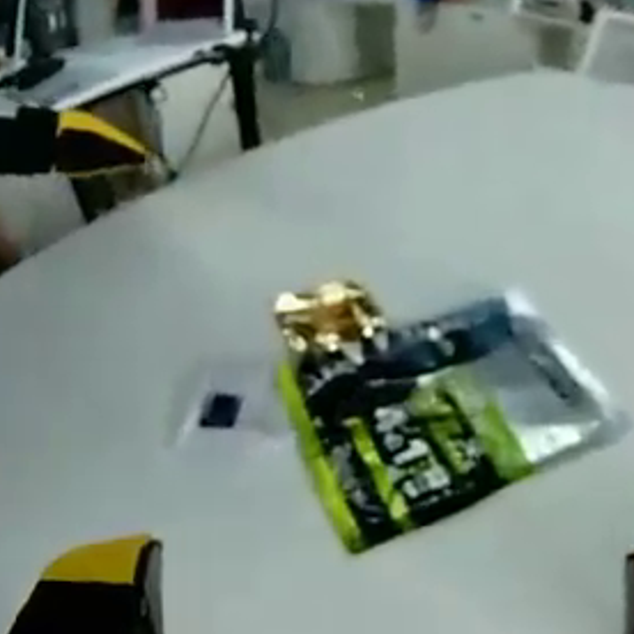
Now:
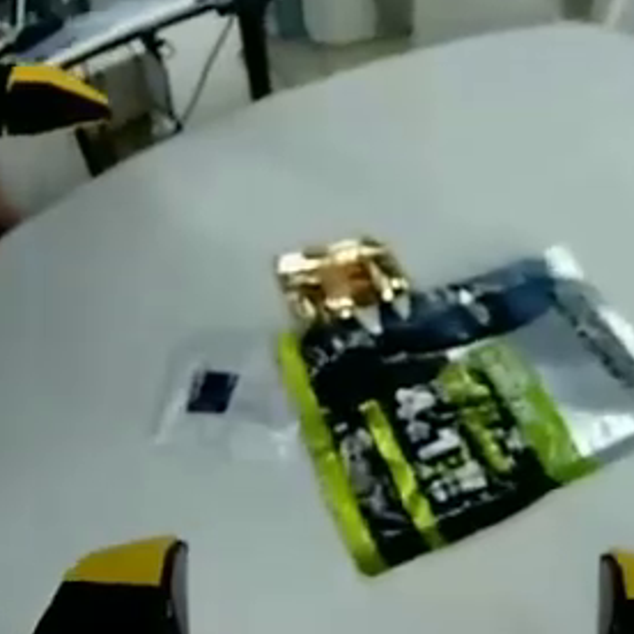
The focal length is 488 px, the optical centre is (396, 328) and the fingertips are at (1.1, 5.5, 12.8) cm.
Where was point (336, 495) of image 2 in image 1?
[326, 491]
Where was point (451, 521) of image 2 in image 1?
[420, 511]
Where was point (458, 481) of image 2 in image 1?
[426, 480]
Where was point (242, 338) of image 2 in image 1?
[245, 366]
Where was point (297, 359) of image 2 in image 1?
[293, 384]
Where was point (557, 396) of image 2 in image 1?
[509, 413]
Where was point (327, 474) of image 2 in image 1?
[318, 475]
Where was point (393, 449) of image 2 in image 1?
[374, 456]
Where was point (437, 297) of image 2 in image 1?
[410, 333]
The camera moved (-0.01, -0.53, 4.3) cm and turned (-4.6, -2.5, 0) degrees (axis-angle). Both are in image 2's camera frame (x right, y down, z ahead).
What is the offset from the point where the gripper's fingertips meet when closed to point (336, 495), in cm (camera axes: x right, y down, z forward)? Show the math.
Match in image 1: (326, 491)
Lens distortion: small
With the camera's turn undone = (326, 491) rotated by (4.6, 2.5, 0) degrees = (349, 448)
Disparity in y = 448 − 495 = -47 px
Pixels from centre = 448 − 328 = 120 px
Depth = (focal length × move down − pixels from centre × move ahead) ÷ disparity = (488 × (-0.53) − 120 × 4.3) ÷ (-47) = (-258.64 − 516) ÷ (-47) = -774.64 ÷ (-47) = 16.5 cm
Right of the camera ≈ -2.1 cm
Down from the camera ≈ 5.9 cm
Offset = (right, down, depth) − fingertips = (-2.1, 5.9, 16.5) − (1.1, 5.5, 12.8) = (-3.2, 0.4, 3.7) cm
Between the fingers? no
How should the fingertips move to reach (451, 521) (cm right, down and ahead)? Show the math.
Match in image 1: (420, 511)
Lens distortion: small
With the camera's turn undone = (420, 511) rotated by (4.6, 2.5, 0) degrees = (441, 468)
Disparity in y = 468 − 521 = -53 px
Pixels from centre = 468 − 328 = 140 px
Depth = (focal length × move down − pixels from centre × move ahead) ÷ disparity = (488 × (-0.53) − 140 × 4.3) ÷ (-53) = (-258.64 − 602) ÷ (-53) = -860.64 ÷ (-53) = 16.2 cm
Right of the camera ≈ 1.9 cm
Down from the camera ≈ 6.8 cm
Offset = (right, down, depth) − fingertips = (1.9, 6.8, 16.2) − (1.1, 5.5, 12.8) = (0.8, 1.3, 3.4) cm
Between the fingers? no
